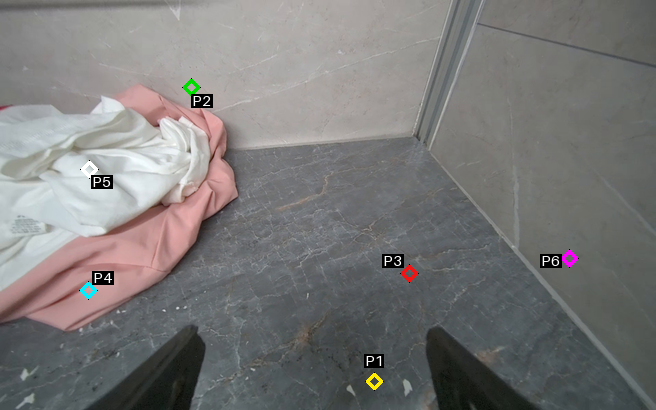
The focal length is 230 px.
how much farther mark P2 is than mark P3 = 14.2 cm.
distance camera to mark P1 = 19.6 cm.
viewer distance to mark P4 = 22.6 cm.
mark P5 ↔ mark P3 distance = 35.8 cm.
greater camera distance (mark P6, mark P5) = Mark P6.
